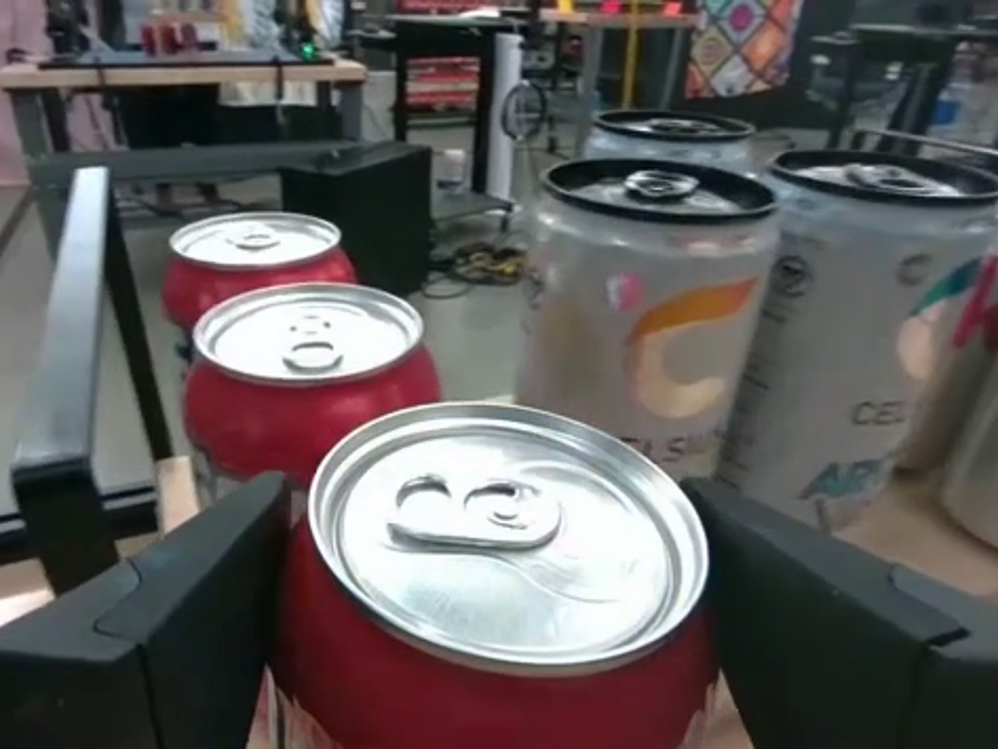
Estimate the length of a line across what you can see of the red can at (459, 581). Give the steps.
Actual span ≈ 5.3 cm
Opposite edges: (285, 581), (705, 581)
Span in pixels = 705 - 285 = 420 px
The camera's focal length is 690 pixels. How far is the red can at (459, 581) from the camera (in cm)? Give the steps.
Depth = focal length · actual span / span in pixels = 690 · 5.3 / 420 = 8.7 cm
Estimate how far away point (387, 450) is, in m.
0.103
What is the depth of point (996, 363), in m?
0.265
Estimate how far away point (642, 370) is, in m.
0.152
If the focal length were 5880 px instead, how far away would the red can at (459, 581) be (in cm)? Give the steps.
Depth = focal length · actual span / span in pixels = 5880 · 5.3 / 420 = 74.2 cm
